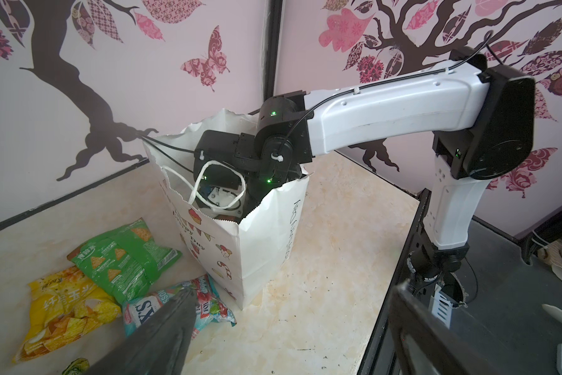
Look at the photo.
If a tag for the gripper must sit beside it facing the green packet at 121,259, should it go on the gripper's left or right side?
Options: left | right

left

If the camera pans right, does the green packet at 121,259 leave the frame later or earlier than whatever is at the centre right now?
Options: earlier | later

earlier

